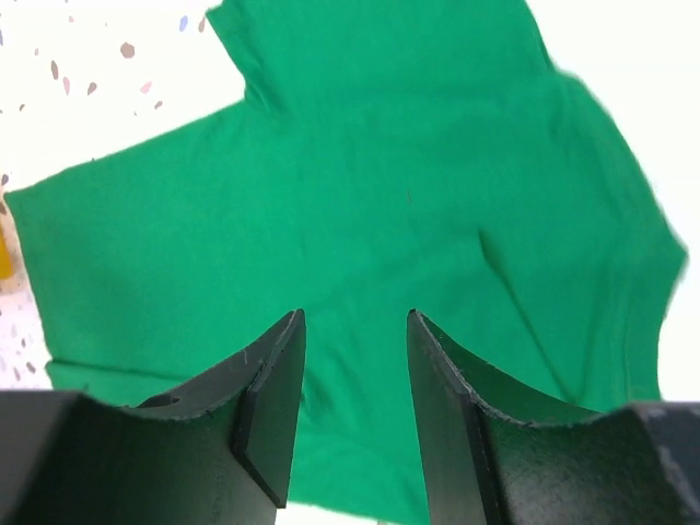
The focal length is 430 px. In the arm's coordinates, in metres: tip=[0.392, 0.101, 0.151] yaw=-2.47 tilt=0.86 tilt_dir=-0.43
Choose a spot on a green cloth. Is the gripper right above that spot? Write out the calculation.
Green cloth: at (407, 161)
Going straight down, the gripper lands at: (458, 272)
Gap right in the image ≈ -0.033 m
Gap up in the image ≈ 0.069 m
Image right, in the arm's axes = (cos(yaw), sin(yaw)) = (cos(-2.47), sin(-2.47)) = (-0.783, -0.622)
Image up, in the arm's axes = (-sin(yaw), cos(yaw)) = (0.622, -0.783)
Move = gap right × image right + gap up × image up = -0.033 × (-0.783, -0.622) + 0.069 × (0.622, -0.783) = (0.069, -0.034) m
Target = tip + move = (0.392, 0.101) + (0.069, -0.034) = (0.461, 0.067) m
Length of the move = √(0.069² + (-0.034)²) = 0.077 m
Lined up (within 0.02 m)? 0.077 ≥ 0.02, so no
